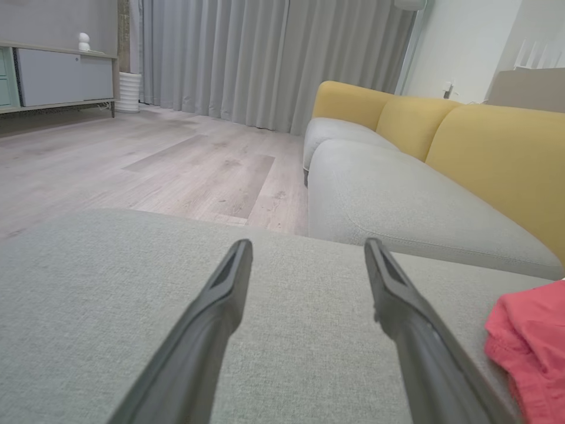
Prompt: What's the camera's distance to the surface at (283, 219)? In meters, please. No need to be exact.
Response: Close to 1.32 meters.

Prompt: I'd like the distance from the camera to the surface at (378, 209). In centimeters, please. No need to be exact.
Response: Roughly 64 centimeters.

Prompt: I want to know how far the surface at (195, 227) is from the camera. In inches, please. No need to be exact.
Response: It's 16 inches away.

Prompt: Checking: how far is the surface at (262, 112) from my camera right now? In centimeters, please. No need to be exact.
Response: The surface at (262, 112) sits about 345 centimeters away.

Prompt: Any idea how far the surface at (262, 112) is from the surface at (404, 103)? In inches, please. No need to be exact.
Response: Straight line: 71 inches.

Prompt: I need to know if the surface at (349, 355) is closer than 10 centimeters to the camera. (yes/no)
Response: no

